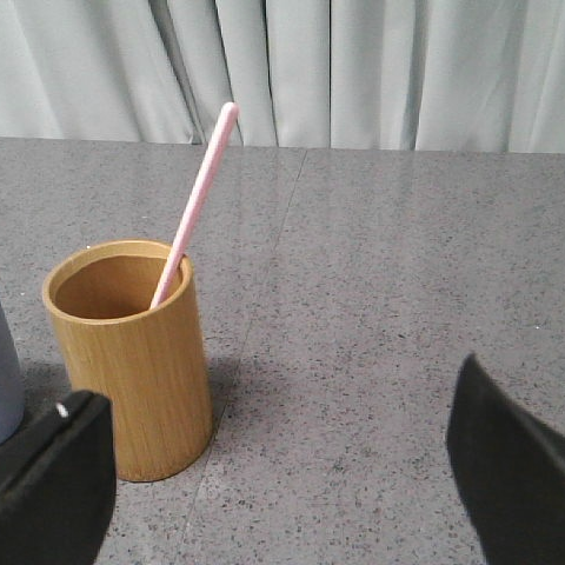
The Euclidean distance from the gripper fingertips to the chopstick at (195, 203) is 21.9 cm.
